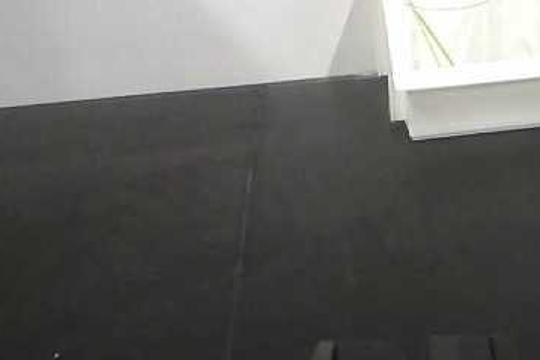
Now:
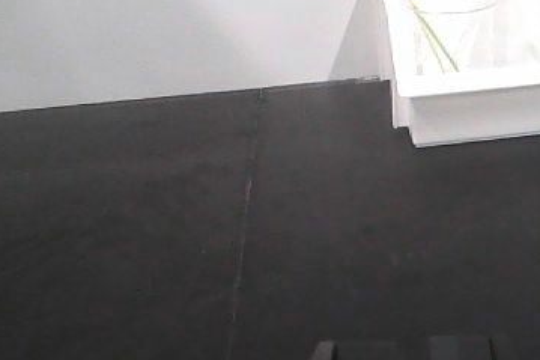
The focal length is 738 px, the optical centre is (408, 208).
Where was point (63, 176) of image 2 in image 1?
[69, 169]
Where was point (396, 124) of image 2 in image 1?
[393, 117]
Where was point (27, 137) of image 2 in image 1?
[33, 131]
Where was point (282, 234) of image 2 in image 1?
[282, 223]
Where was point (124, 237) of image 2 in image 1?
[129, 226]
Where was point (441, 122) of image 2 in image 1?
[437, 116]
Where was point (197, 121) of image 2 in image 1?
[199, 115]
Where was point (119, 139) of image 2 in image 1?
[123, 133]
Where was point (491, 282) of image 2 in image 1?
[483, 268]
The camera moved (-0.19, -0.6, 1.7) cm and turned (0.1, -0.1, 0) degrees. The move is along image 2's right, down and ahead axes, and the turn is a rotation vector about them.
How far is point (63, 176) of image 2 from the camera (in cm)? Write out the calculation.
Match in image 1: (69, 169)
Lens distortion: small
With the camera's turn undone = (69, 169) rotated by (-0.1, 0.1, 0) degrees = (71, 170)
Parallax in x = 71 - 63 = 8 px, too small to triangulate
Estimated depth ≈ 62.3 cm
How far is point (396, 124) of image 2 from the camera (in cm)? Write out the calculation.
Match in image 1: (393, 117)
Lens distortion: small
With the camera's turn undone = (393, 117) rotated by (-0.1, 0.1, 0) degrees = (394, 118)
Parallax in y = 118 - 124 = -6 px, too small to triangulate
Estimated depth ≈ 67.2 cm
